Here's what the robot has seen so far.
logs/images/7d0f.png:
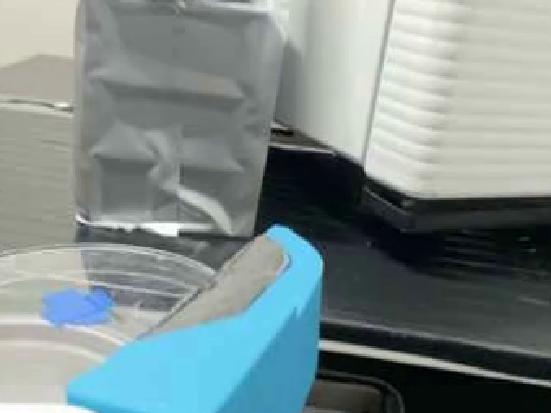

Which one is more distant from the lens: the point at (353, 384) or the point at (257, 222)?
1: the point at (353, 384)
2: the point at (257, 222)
2

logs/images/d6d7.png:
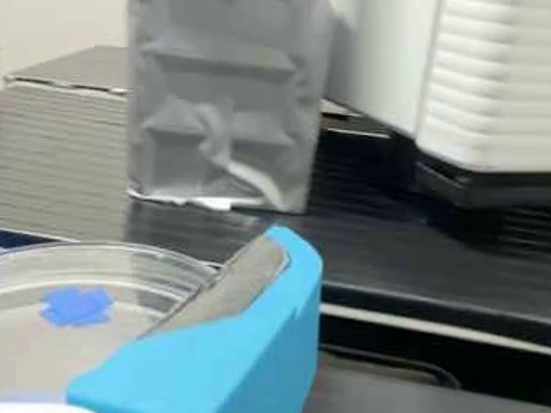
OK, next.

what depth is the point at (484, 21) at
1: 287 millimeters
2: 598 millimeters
1

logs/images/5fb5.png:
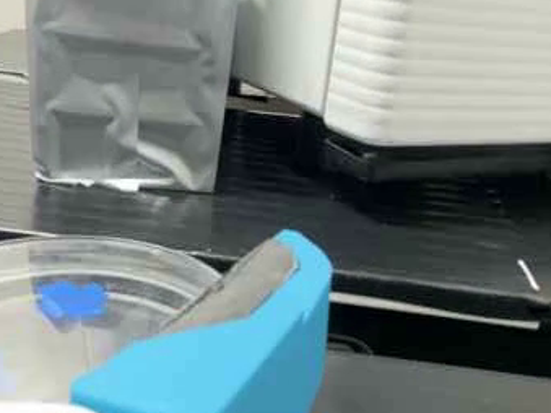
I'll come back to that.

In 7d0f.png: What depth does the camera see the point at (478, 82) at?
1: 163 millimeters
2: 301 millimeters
2

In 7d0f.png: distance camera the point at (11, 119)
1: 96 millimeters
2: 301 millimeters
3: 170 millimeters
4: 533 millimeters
4

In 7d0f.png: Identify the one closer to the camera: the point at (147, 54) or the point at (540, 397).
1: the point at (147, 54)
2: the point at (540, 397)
2

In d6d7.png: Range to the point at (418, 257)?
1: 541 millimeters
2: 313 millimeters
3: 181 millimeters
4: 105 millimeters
2

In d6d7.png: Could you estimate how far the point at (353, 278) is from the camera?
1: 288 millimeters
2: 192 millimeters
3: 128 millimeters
1

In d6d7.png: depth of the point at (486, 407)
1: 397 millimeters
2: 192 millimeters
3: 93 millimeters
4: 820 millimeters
2

